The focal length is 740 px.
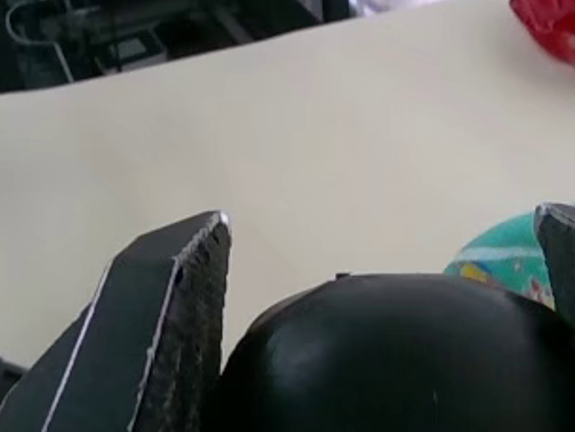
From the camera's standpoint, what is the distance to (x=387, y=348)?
75 millimetres

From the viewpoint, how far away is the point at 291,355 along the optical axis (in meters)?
0.08

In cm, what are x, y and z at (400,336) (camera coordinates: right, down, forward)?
(1.2, 1.2, 7.6)

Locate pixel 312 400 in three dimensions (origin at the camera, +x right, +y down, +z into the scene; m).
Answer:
(0.002, 0.018, 0.073)

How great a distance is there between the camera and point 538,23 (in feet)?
2.43

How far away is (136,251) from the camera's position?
0.08m

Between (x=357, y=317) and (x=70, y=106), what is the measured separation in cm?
72.2

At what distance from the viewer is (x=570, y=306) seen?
87mm

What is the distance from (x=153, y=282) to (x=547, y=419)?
4.0cm

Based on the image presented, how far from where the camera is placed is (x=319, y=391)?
73 mm

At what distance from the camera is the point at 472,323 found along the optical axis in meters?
0.08

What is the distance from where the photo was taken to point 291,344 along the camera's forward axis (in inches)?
3.14

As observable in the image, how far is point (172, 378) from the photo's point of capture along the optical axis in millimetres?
70

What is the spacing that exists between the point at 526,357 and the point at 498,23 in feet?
2.63

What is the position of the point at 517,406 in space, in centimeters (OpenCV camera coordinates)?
(2.2, 1.8, 7.1)
